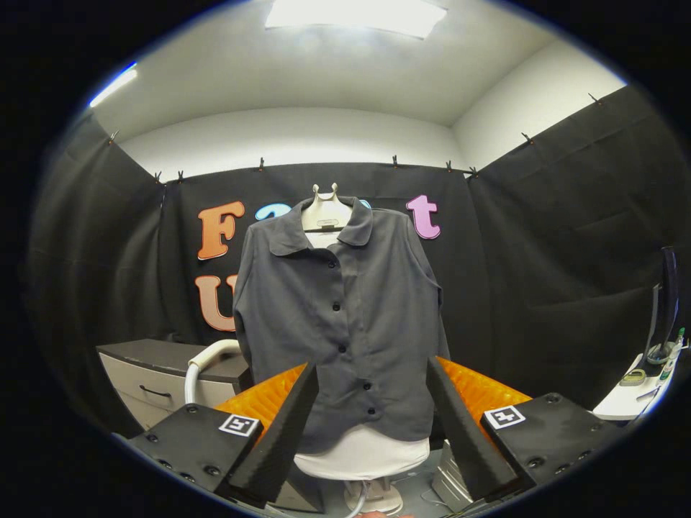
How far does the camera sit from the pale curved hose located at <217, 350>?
1.7 feet
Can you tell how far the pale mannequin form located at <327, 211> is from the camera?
1.8 feet
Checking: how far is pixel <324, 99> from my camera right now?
4.7 feet
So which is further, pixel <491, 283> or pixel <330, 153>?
Pixel <330, 153>
